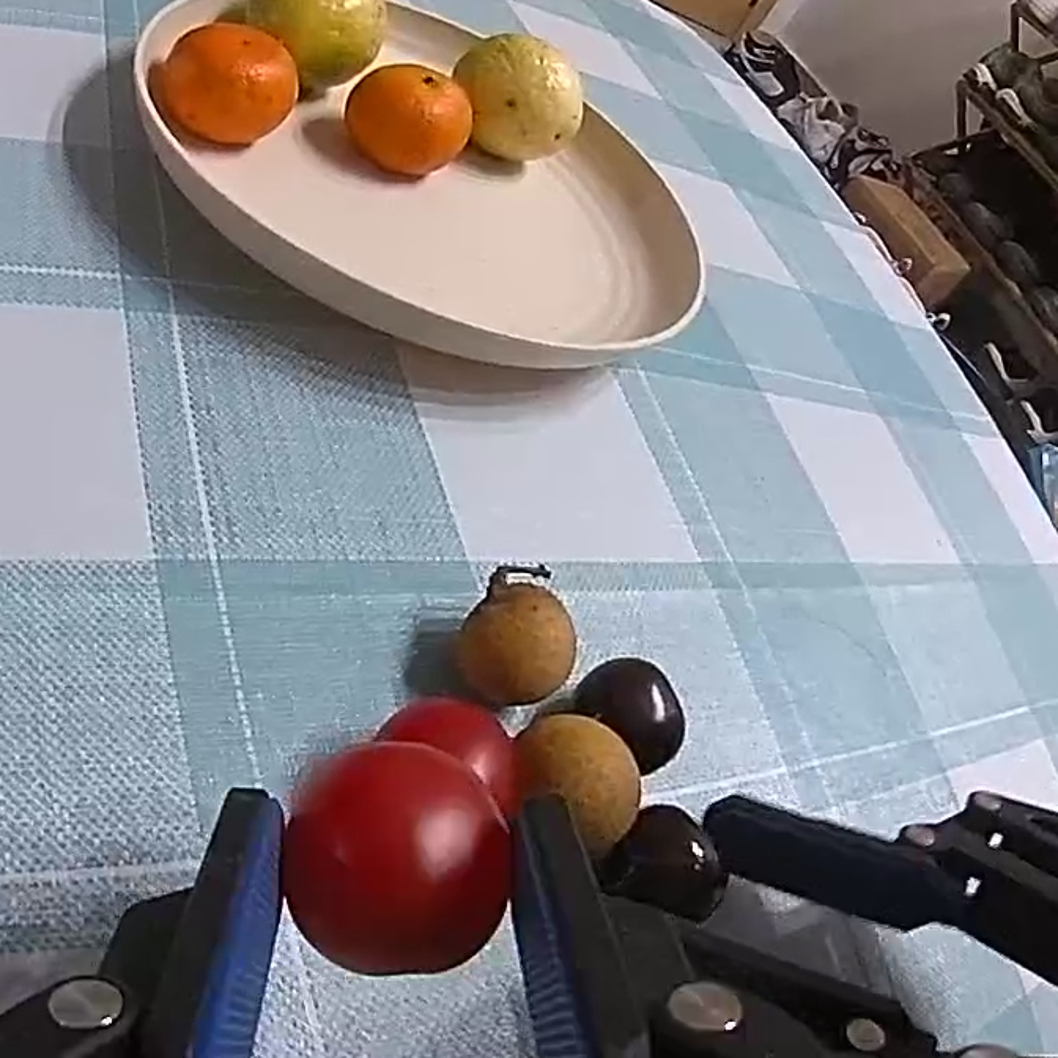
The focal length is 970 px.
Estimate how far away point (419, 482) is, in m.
0.265
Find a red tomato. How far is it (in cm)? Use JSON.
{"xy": [391, 844], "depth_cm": 12.1}
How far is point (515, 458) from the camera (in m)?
0.286
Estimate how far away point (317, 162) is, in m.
0.326
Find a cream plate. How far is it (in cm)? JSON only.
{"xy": [565, 262], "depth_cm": 35.4}
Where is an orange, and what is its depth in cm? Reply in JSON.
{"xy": [408, 118], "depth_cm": 31.8}
